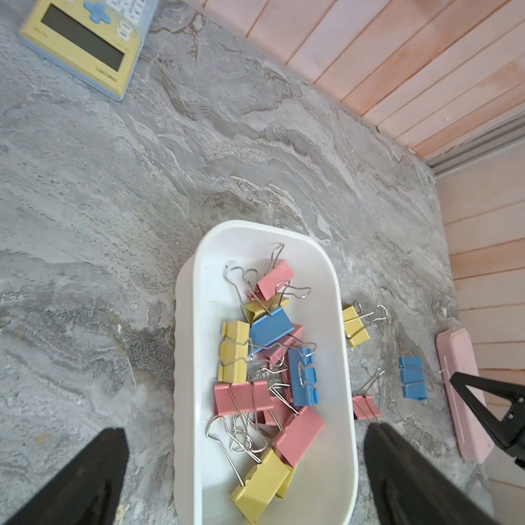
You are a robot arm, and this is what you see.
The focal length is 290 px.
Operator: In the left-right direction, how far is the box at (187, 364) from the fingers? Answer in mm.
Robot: 41 to the left
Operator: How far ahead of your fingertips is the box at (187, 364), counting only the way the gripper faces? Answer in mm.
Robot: 94
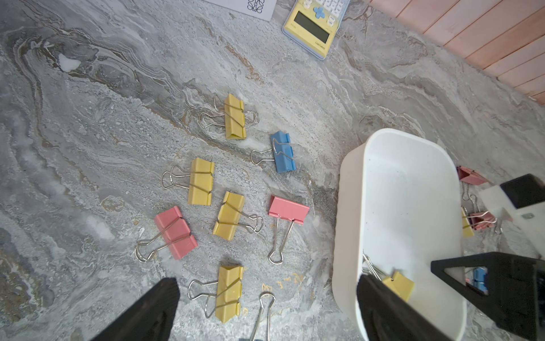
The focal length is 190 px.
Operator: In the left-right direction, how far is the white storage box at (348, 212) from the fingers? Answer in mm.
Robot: 101 to the right
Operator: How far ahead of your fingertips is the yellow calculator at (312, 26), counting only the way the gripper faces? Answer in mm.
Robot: 300
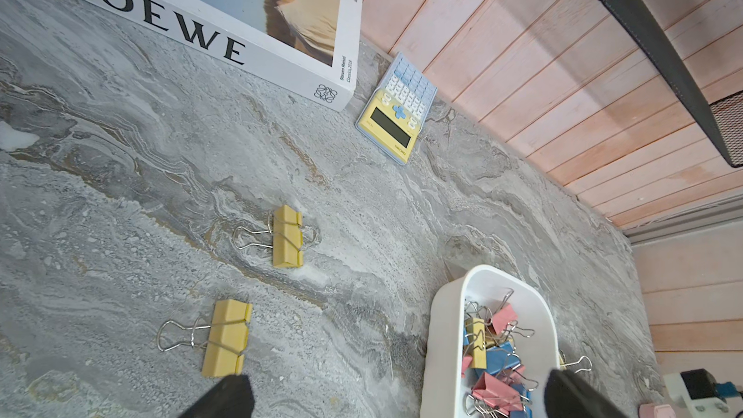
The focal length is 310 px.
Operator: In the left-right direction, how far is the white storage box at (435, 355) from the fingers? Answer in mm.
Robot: 38 to the right
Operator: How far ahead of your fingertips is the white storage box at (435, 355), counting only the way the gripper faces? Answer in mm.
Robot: 155
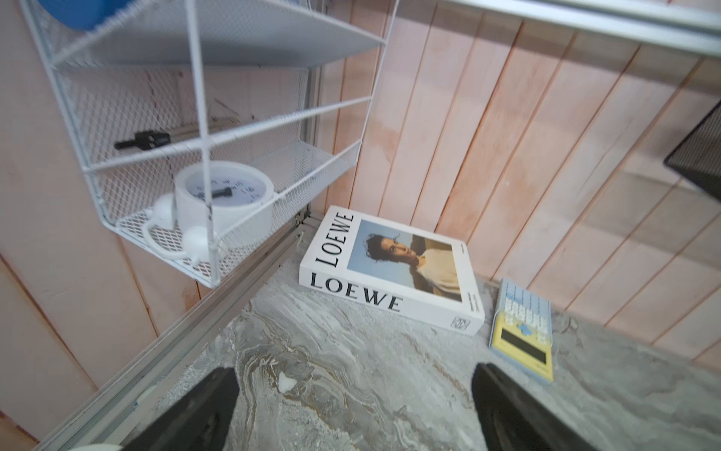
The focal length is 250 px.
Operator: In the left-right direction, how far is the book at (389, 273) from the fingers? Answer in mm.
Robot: 52 to the right
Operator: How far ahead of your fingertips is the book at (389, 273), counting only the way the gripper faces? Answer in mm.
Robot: 240
